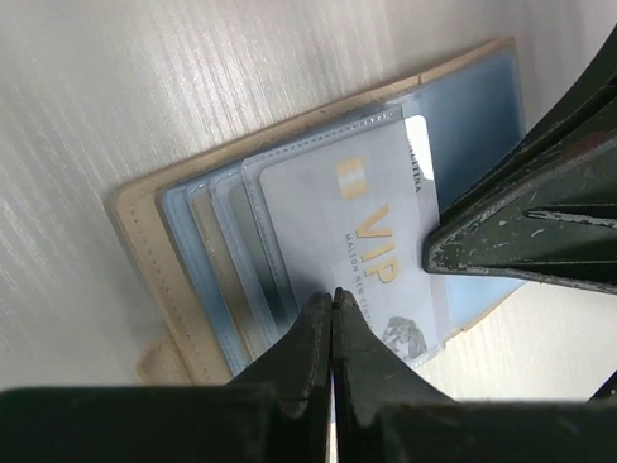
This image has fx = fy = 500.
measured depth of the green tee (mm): green tee not visible
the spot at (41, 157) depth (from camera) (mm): 115
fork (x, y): not in frame
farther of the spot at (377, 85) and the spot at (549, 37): spot at (549, 37)
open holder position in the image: (140, 208)
